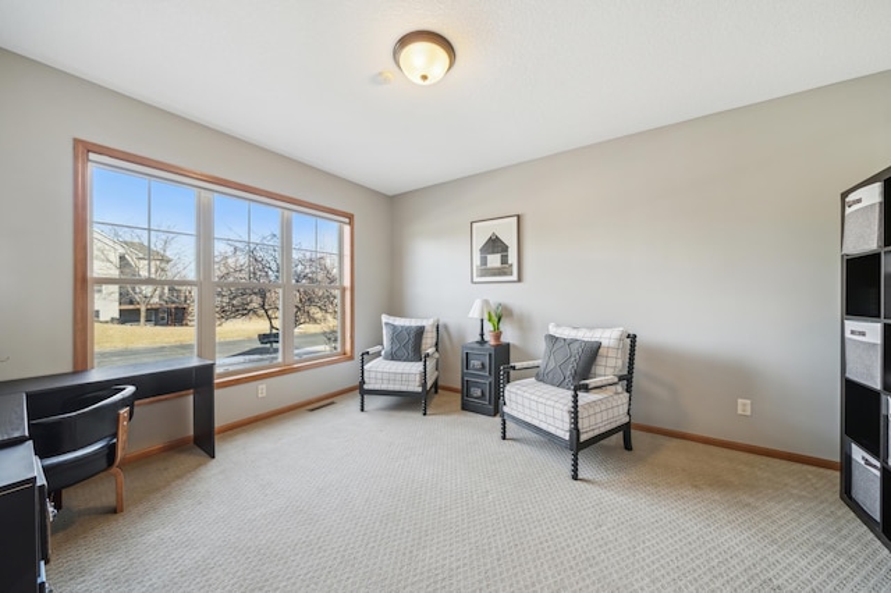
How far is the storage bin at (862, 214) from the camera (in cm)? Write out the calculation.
Opposite edges: (863, 186), (860, 253)
True size ≈ 35.1 cm
Size in the image = √((863 - 860)² + (253 - 186)²) = 67 px
Focal length ≈ 330 px
Depth = focal length · true size / size in the image = 330 · 35.1 / 67 = 172.9 cm
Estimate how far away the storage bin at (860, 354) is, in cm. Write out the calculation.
Opposite edges: (863, 321), (863, 384)
True size ≈ 33.5 cm
Size in the image = 384 - 321 = 63 px
Depth = focal length · true size / size in the image = 330 · 33.5 / 63 = 175.5 cm
